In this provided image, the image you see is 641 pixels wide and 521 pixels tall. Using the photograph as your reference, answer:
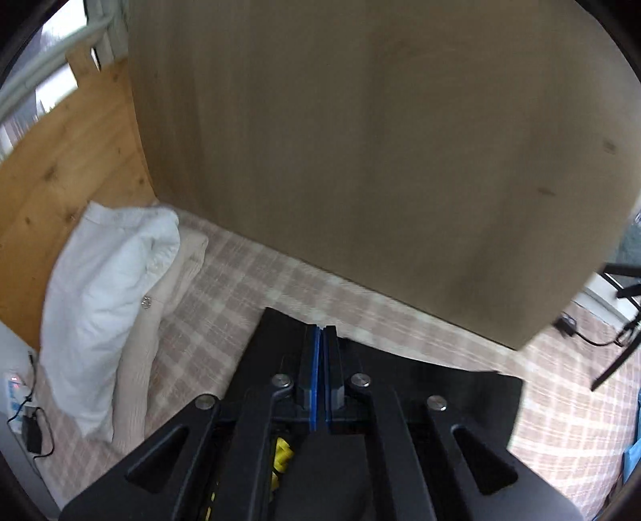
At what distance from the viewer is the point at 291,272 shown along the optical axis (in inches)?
9.64

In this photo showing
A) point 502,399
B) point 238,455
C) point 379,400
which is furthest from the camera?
point 502,399

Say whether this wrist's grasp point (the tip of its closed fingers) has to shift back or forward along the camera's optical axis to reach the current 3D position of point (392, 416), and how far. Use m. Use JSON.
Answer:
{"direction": "back", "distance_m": 0.070}

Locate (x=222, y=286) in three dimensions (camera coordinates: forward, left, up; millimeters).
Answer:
(238, 99, -18)

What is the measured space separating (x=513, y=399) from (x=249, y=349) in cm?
25.4

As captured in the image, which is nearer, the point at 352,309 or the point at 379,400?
the point at 379,400

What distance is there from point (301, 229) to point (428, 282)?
0.120m

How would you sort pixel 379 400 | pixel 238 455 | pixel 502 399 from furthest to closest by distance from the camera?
pixel 502 399 → pixel 379 400 → pixel 238 455

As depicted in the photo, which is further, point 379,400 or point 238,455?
point 379,400

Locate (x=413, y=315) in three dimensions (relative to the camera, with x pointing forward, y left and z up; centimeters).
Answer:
(21.4, -8.6, -4.3)

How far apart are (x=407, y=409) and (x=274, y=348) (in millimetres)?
152

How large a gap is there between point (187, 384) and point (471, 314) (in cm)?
26.3

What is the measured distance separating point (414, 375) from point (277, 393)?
0.506 ft

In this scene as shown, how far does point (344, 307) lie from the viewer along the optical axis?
8.70 inches

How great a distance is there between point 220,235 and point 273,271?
90 millimetres

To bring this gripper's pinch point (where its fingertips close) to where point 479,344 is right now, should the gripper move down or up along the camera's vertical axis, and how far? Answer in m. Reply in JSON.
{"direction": "down", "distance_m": 0.036}

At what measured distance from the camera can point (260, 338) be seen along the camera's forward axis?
20.7 cm

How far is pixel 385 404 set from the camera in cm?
6.5

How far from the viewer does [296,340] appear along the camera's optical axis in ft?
0.674

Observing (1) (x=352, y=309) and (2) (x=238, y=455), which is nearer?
(2) (x=238, y=455)

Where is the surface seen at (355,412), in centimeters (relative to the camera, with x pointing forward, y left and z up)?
(6.9, -1.1, -4.6)

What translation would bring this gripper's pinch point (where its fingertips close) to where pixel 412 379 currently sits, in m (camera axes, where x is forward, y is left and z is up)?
(0.054, -0.077, -0.057)

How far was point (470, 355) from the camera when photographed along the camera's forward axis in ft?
0.614

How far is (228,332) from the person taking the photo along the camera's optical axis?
212 millimetres

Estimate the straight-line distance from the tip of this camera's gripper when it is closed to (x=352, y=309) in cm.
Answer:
9.5

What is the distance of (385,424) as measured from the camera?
5.7 centimetres

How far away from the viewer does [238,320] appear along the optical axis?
0.714ft
